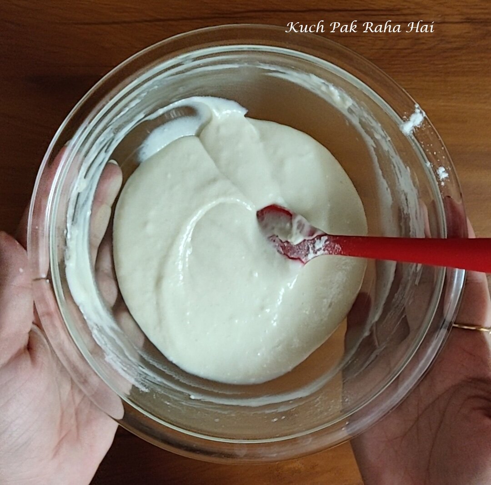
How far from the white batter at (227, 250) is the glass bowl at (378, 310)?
88 millimeters
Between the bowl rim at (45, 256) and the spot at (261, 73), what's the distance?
148 millimeters
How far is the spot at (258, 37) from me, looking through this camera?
411 millimeters
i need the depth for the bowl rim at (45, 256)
406 millimeters
